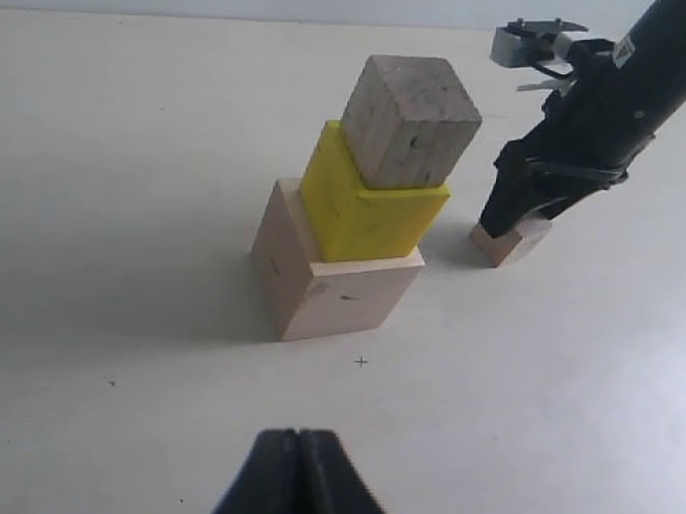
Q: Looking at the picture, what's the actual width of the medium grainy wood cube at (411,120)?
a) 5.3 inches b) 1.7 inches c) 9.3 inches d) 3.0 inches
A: d)
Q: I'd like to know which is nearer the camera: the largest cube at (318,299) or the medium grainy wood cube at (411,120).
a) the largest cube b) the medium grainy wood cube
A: b)
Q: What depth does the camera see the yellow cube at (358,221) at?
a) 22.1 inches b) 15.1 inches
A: b)
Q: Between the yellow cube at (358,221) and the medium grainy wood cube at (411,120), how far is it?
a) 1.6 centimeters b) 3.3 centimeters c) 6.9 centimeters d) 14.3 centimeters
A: c)
